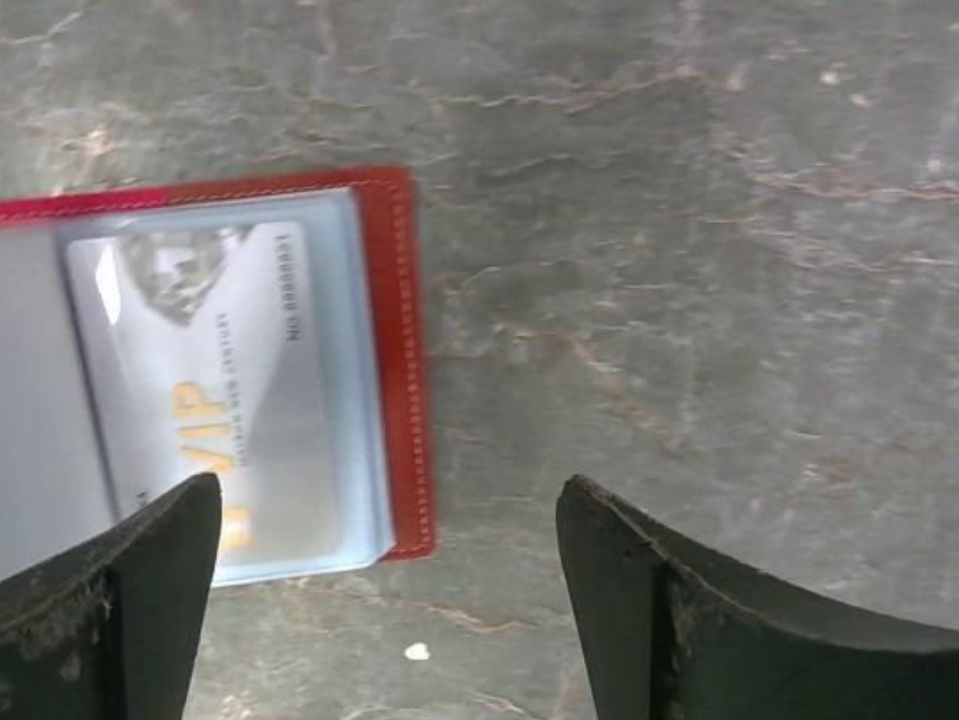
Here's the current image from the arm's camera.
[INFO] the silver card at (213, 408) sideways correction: 4.2 centimetres to the left
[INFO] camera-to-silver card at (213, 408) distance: 16.9 centimetres
